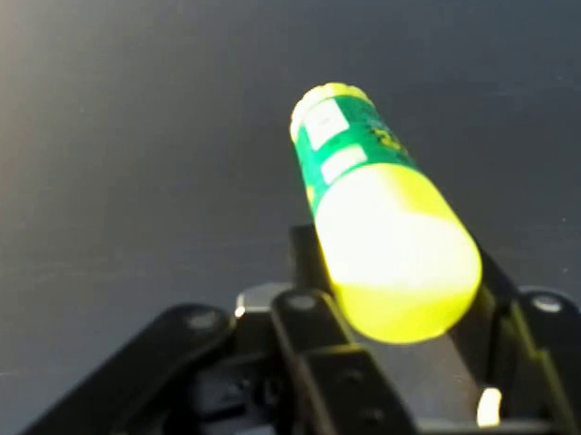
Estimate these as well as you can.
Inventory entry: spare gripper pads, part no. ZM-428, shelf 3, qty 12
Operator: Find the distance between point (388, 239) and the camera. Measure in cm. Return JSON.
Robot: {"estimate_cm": 13.5}
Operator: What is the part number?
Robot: ZM-428
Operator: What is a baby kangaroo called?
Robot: A joey
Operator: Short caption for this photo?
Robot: Gripper at a yellow and green tube
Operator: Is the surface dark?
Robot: Yes, it's dark.
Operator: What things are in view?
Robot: A glue stick, a gripper, a dark surface
